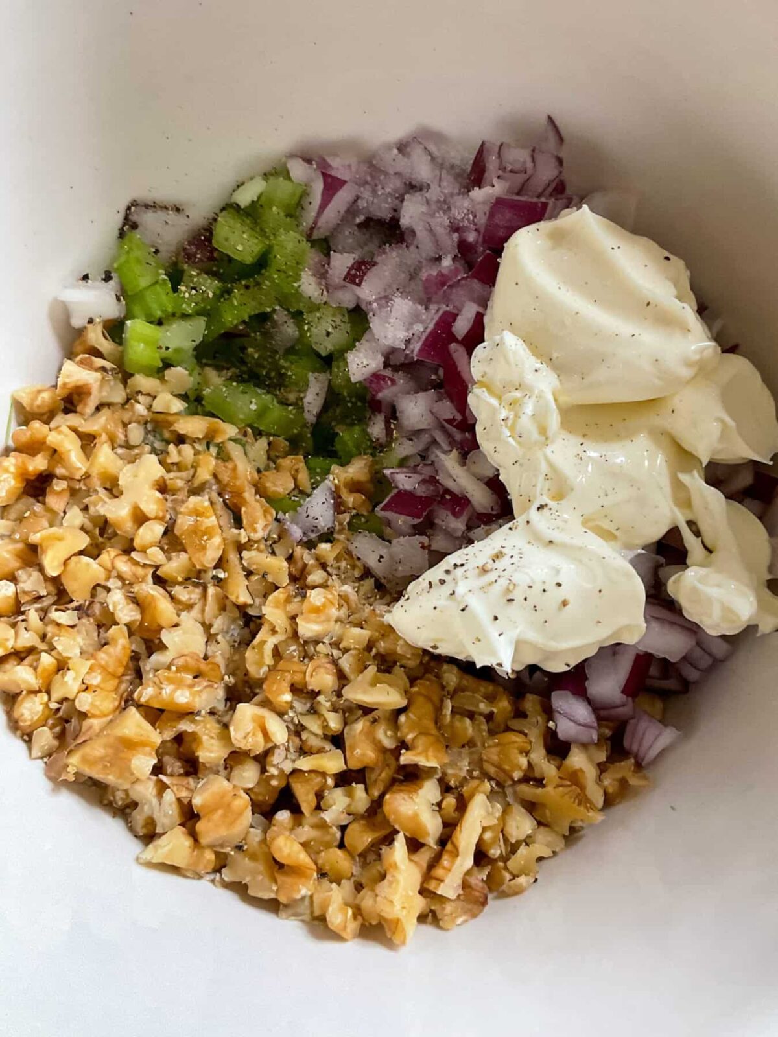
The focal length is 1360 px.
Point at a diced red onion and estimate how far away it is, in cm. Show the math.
Location: (321, 197)
Edge pixels: (302, 159), (334, 228)
Span in the image = √((334 - 302)² + (228 - 159)²) = 76 px
Physical span ≈ 1.4 cm
Distance = focal length · physical span / span in the image = 1360 · 1.4 / 76 = 25.1 cm
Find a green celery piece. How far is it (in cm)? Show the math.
Location: (253, 409)
Edge pixels: (203, 392), (304, 426)
Span in the image = √((304 - 203)² + (426 - 392)²) = 107 px
Physical span ≈ 2.0 cm
Distance = focal length · physical span / span in the image = 1360 · 2.0 / 107 = 25.4 cm
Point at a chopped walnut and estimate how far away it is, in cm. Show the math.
Location: (399, 893)
Edge pixels: (399, 833), (400, 945)
Span in the image = √((400 - 399)² + (945 - 833)²) = 112 px
Physical span ≈ 1.8 cm
Distance = focal length · physical span / span in the image = 1360 · 1.8 / 112 = 21.9 cm
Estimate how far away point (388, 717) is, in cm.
23.2
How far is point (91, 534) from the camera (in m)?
0.23
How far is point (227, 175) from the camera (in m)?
0.25
